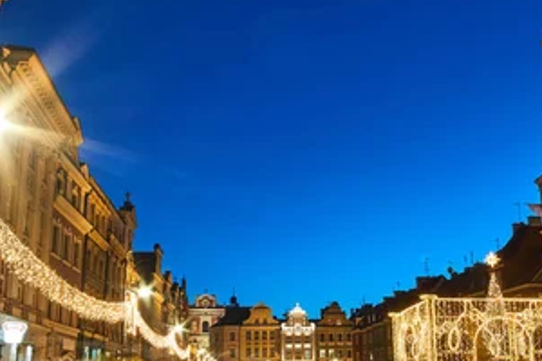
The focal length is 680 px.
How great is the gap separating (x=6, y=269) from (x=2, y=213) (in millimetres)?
2892

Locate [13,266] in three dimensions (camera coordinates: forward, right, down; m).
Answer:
(28.07, -10.35, 3.52)

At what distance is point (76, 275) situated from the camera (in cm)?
4422

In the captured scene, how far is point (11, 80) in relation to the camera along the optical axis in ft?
104

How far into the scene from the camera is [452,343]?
78.7 ft

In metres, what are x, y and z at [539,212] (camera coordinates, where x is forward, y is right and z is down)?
(48.44, 19.83, 2.34)

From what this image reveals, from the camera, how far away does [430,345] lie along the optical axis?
2239cm

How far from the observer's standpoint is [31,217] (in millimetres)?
34195

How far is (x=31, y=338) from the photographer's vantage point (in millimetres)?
34364

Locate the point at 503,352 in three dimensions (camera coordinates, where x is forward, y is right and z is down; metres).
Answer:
(23.70, 8.47, 6.29)

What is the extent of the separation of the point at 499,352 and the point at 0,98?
76.0ft

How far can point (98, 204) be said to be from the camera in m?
51.6

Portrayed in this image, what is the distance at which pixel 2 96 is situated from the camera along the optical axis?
101 ft

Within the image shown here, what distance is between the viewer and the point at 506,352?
23736 mm
